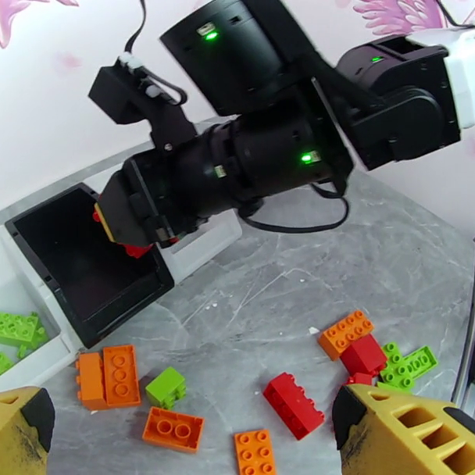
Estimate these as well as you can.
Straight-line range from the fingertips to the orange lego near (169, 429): 0.201 metres.
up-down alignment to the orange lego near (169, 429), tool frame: Down by 0.175 metres.
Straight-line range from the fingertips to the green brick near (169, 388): 0.195 metres.
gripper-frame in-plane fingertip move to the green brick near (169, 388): Left by 0.025 metres, down by 0.149 metres.
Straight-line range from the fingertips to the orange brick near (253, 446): 0.210 metres.
